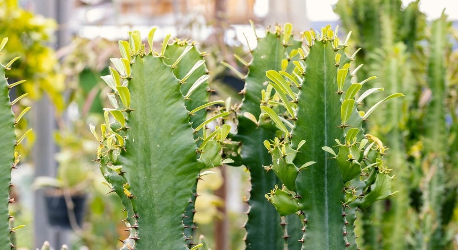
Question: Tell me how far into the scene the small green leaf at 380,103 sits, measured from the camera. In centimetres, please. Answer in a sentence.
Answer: The small green leaf at 380,103 lies at roughly 106.6 centimeters from the camera.

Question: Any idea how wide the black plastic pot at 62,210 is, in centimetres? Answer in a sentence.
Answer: The black plastic pot at 62,210 has a width of 12.3 centimeters.

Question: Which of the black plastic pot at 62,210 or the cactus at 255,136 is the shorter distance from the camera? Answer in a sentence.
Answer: Between the black plastic pot at 62,210 and the cactus at 255,136, the one closer to the camera is the cactus.

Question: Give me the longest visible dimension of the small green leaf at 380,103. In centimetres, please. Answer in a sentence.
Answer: The span of the small green leaf at 380,103 along its longest direction is 6.5 centimeters.

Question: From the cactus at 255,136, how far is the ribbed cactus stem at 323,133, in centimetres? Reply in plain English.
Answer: Straight-line distance, the cactus at 255,136 to the ribbed cactus stem at 323,133: 17.1 centimeters.

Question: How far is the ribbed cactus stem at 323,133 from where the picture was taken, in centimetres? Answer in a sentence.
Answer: From the viewpoint of this photo, the ribbed cactus stem at 323,133 is 109.9 centimeters away.

